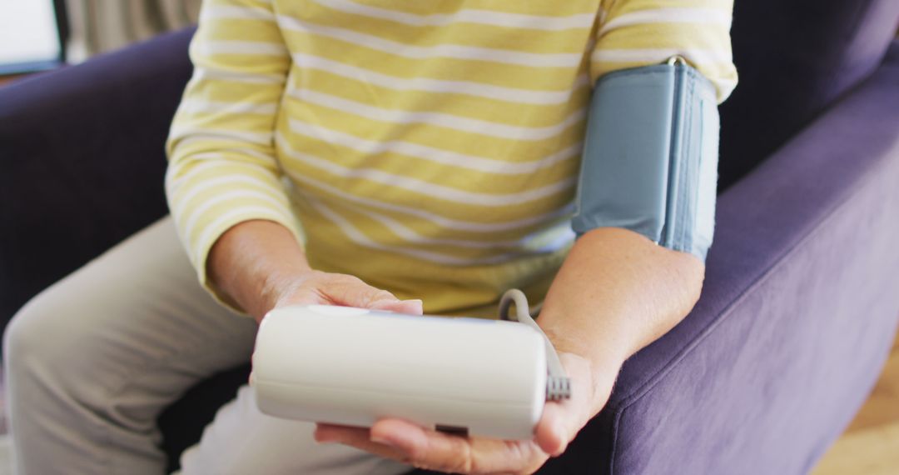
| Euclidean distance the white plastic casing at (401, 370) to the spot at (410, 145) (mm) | 261 |
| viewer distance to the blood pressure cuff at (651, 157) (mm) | 855 |
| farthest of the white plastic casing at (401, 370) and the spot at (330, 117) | spot at (330, 117) |
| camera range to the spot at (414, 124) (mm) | 941 |
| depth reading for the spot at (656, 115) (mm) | 854 |
